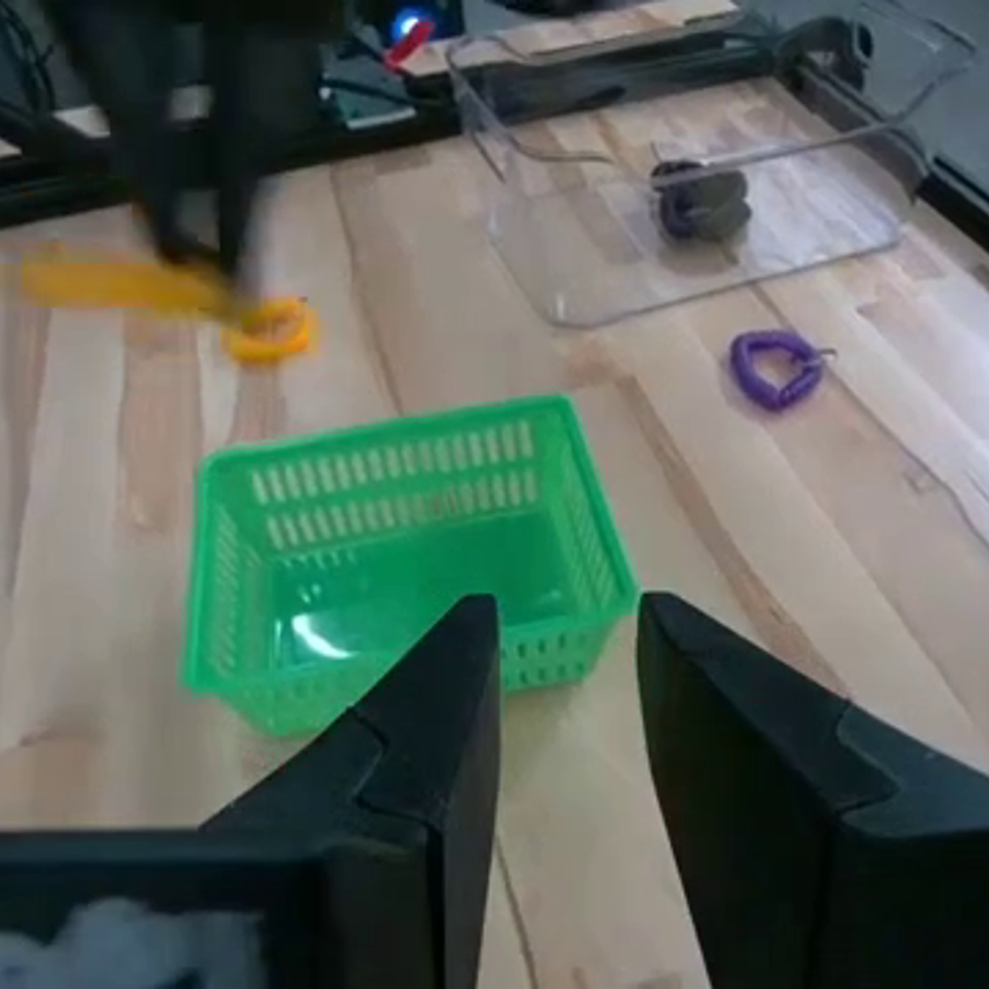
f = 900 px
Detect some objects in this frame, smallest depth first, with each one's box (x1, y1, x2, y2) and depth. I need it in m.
green plastic basket: [181, 396, 637, 734], 0.389 m
purple carabiner: [731, 330, 832, 412], 0.451 m
black object: [651, 159, 753, 242], 0.456 m
clear plastic bin: [448, 0, 975, 327], 0.605 m

